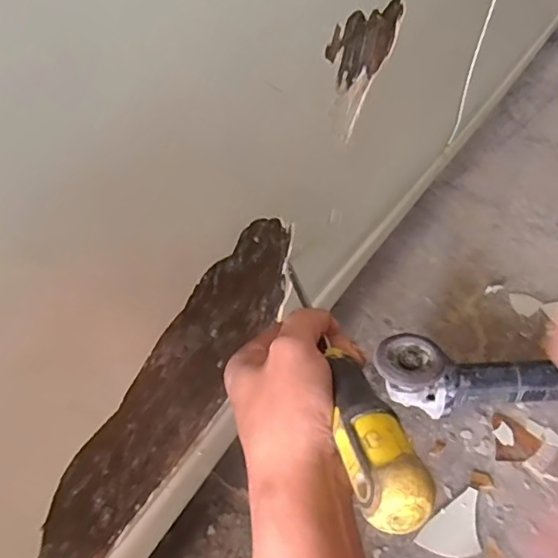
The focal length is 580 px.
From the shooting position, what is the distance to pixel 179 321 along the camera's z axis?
0.332 m

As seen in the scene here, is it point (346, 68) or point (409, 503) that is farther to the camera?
point (346, 68)

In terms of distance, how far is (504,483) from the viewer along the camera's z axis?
684 millimetres

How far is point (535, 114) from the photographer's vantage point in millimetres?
1359

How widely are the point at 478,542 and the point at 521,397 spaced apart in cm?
20.5

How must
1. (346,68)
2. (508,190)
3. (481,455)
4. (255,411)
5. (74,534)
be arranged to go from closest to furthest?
(255,411), (74,534), (346,68), (481,455), (508,190)

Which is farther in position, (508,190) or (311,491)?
(508,190)

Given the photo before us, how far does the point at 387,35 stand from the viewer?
0.419 metres

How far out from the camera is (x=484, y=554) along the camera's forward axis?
621 millimetres

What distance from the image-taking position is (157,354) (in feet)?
1.067

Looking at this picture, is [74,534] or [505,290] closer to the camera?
[74,534]

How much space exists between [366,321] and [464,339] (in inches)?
6.13

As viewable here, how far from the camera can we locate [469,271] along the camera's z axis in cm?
97.1

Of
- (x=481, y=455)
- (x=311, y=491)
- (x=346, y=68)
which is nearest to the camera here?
(x=311, y=491)

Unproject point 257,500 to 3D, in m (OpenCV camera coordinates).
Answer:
(-0.010, 0.101, 0.262)

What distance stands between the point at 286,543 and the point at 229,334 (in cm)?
17.6

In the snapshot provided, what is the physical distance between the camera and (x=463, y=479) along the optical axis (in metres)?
0.690

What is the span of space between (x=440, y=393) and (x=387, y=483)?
1.748 ft

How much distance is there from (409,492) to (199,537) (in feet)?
1.731

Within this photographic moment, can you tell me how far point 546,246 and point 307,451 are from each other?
35.08 inches

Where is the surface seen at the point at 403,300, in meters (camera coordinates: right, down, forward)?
(0.208, 0.036, 0.944)

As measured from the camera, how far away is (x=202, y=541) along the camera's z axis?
678 millimetres

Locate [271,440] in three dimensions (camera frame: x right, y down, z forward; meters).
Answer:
(-0.003, 0.076, 0.271)
